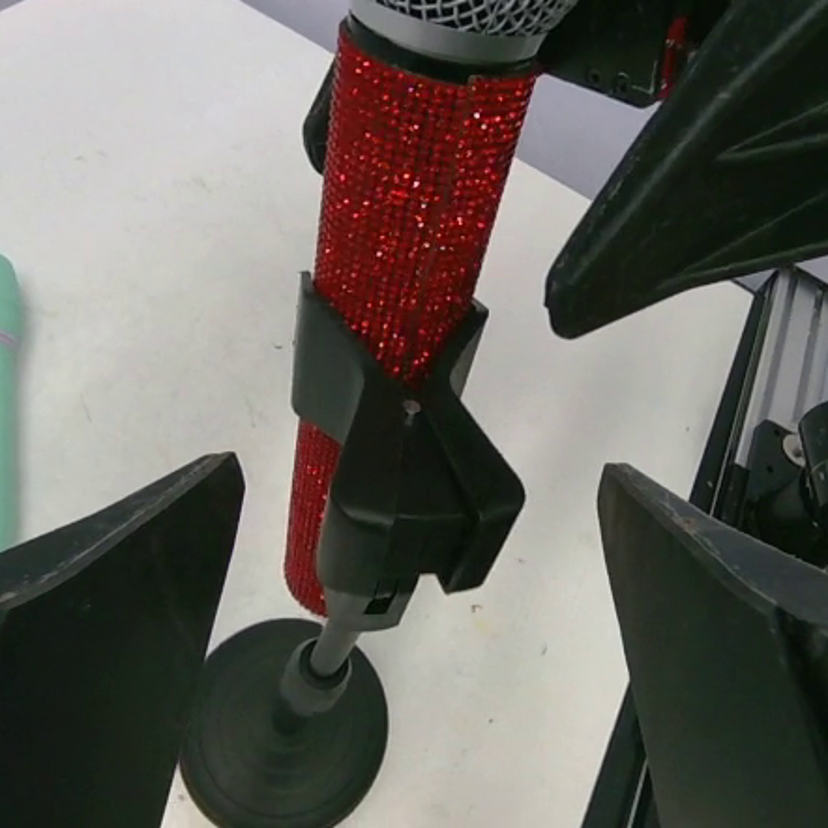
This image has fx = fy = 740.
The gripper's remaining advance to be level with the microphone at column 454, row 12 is 4 centimetres.
